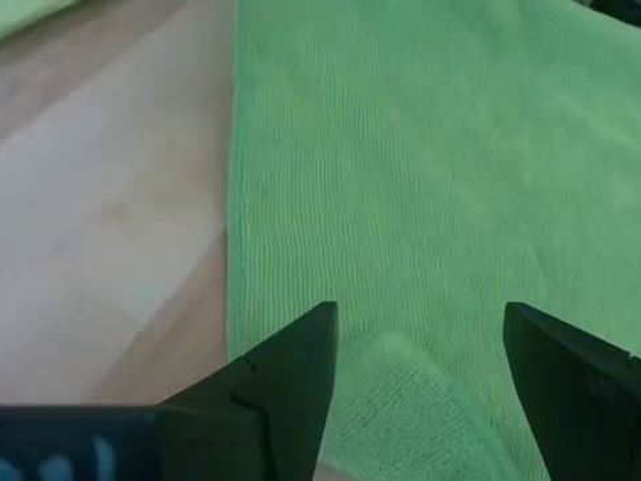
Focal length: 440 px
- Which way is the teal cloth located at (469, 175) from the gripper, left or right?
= right
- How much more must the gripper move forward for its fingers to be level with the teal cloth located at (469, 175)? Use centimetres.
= 12.6
